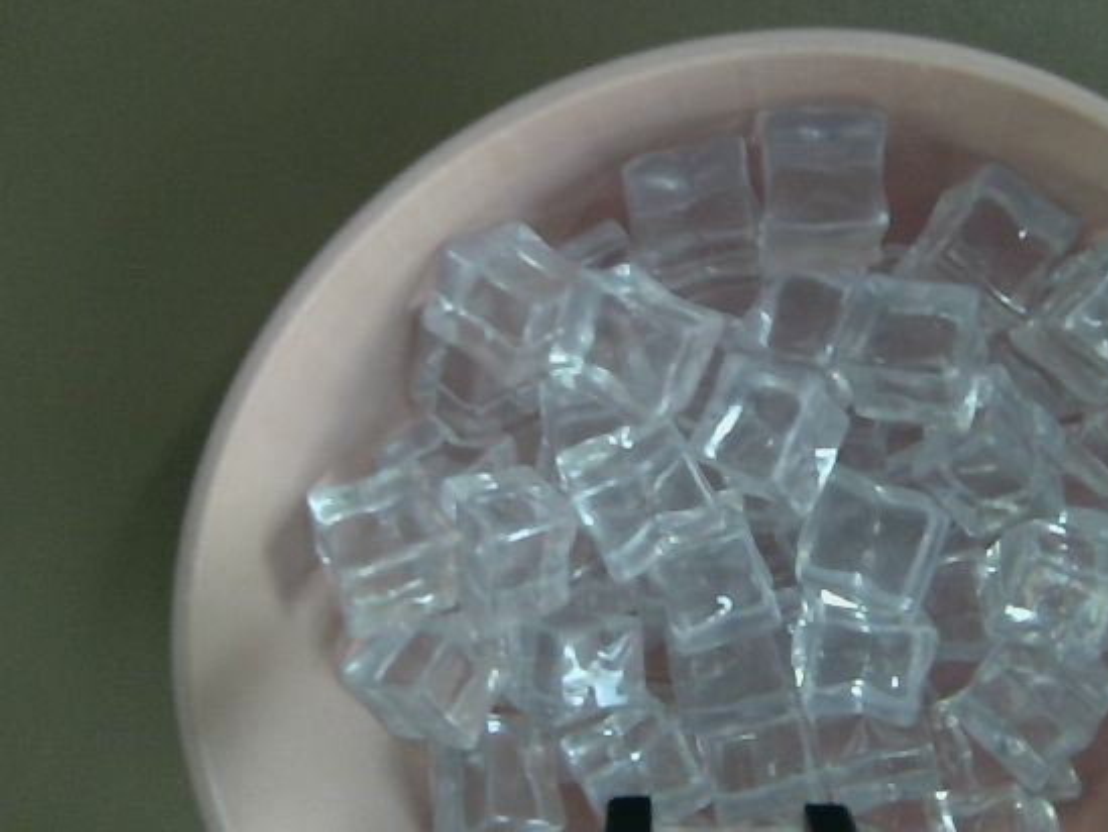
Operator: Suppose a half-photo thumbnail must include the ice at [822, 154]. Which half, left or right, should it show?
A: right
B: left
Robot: A: right
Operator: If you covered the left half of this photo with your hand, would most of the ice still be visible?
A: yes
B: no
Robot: A: yes
